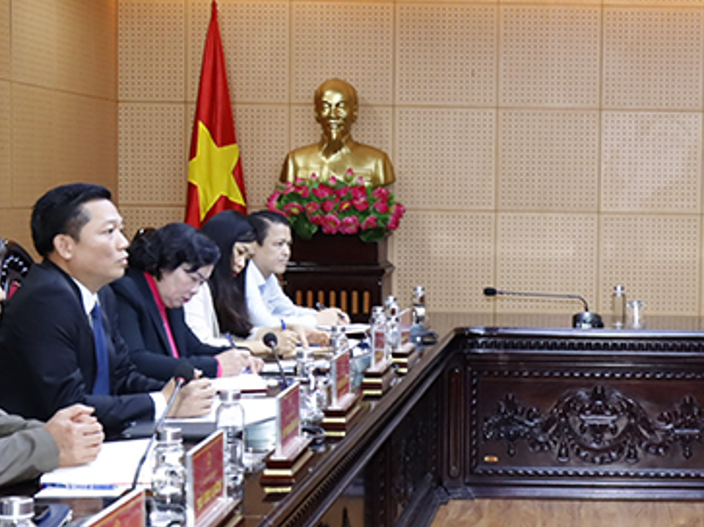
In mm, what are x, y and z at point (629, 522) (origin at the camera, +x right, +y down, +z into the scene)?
(1121, 1057, 4964)

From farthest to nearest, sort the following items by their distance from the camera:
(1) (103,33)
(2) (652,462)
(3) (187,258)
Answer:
(1) (103,33), (2) (652,462), (3) (187,258)

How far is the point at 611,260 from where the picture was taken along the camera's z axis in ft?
24.9

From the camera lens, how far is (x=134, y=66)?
8013mm

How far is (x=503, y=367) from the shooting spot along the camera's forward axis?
17.8 feet

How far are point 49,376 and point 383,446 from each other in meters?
1.05

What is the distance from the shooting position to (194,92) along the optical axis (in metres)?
7.98

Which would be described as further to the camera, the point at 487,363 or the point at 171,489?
the point at 487,363

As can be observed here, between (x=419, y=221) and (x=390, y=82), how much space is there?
87cm

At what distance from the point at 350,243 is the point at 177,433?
5.14 metres

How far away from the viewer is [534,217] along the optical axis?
767 cm

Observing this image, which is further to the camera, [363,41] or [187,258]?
[363,41]

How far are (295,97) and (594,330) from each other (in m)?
3.13

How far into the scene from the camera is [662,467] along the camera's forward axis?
5.32m

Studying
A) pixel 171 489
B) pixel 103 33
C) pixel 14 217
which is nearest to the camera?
pixel 171 489

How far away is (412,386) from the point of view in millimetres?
4098

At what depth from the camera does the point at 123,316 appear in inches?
171

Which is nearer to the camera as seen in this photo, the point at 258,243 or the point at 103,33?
the point at 258,243

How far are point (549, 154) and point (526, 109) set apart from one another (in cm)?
31

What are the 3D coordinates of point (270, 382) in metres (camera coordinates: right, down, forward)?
(-0.22, 0.33, 3.60)

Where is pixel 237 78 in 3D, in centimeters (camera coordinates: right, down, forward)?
(-67, -113, 792)

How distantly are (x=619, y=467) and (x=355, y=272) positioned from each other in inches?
90.1

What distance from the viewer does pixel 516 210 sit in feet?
25.2
